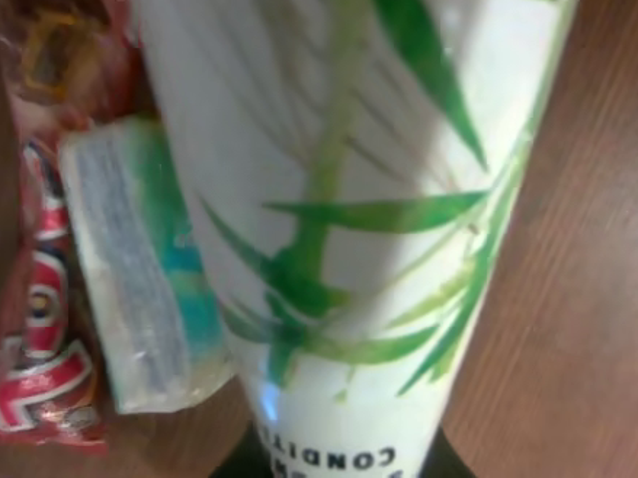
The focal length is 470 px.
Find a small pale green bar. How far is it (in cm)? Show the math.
Location: (138, 269)
Edge pixels: (107, 126), (180, 408)
Size in pixels = sqrt((180 - 107)^2 + (408 - 126)^2) = 291 px
Physical size: about 7.6 cm
Depth = focal length * physical size / size in pixels = 470 * 7.6 / 291 = 12.3 cm
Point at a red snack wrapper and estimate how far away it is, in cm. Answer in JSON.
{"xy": [28, 362], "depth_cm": 13.8}
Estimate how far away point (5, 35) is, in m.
0.14
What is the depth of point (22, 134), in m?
0.14
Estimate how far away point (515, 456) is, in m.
0.16
